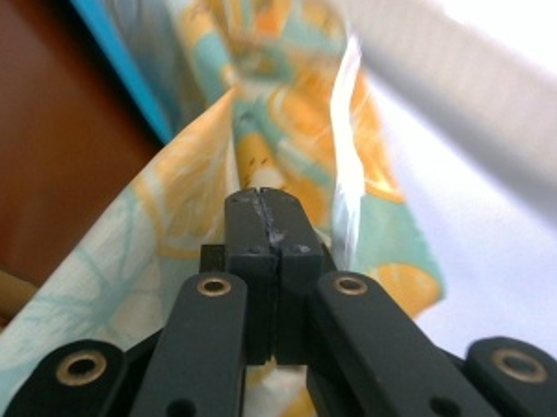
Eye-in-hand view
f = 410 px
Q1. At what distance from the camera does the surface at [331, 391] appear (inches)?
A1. Approximately 2.8 in

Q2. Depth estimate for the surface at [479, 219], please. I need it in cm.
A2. Approximately 14.3 cm

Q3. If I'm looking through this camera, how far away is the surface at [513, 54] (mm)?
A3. Approximately 131 mm

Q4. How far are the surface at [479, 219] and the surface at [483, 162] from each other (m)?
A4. Approximately 0.025 m

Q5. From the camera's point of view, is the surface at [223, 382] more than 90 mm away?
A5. No

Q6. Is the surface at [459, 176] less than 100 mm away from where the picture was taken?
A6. No

